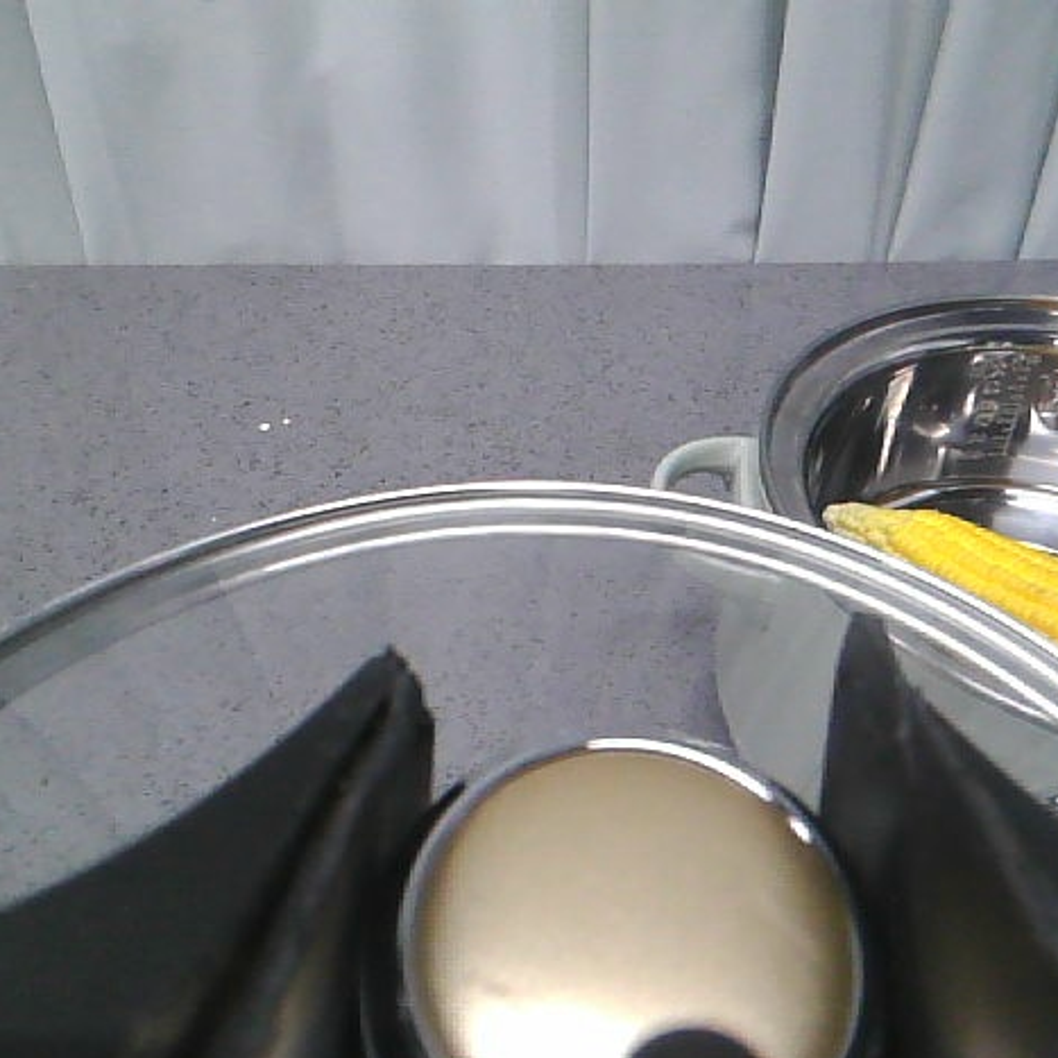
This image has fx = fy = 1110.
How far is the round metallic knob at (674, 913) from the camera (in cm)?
9.6
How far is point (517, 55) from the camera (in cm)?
65.8
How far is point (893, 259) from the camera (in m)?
0.776
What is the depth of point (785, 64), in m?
0.668
